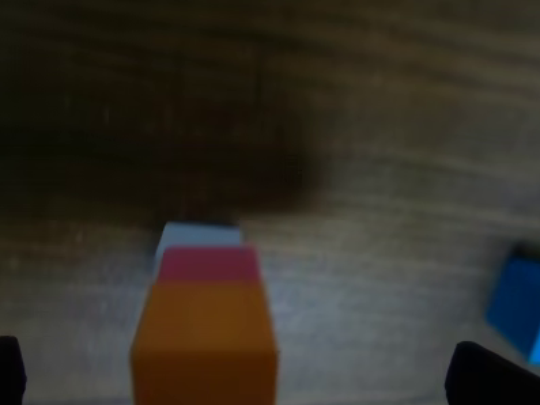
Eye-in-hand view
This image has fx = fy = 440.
Prompt: how far to the orange cube @ (x=204, y=366) from the fingertips
A rough figure will do.
Response: 2cm.

Prompt: What three-part shift, in the hand's frame, reaches the red cube @ (x=208, y=265)? A rough figure will do.
Response: Left by 1cm, up by 1cm and forward by 2cm.

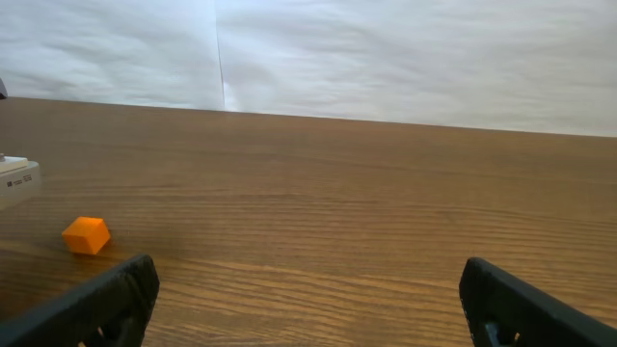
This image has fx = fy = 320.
Prompt: how far to the orange cube from the fingertips
A rough figure will do.
Response: 30cm.

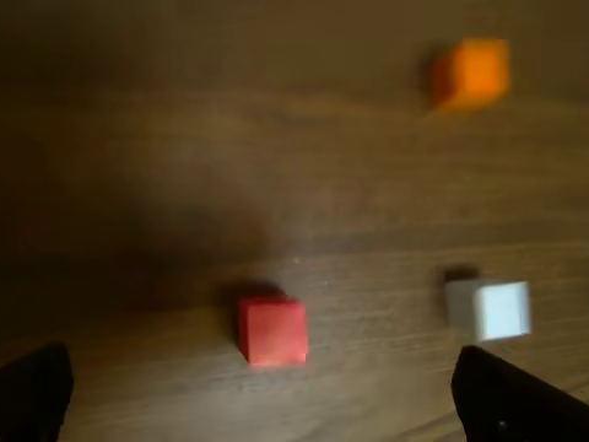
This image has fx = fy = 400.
Prompt: how far to the pink cube from the fingertips
A rough figure will do.
Response: 8cm.

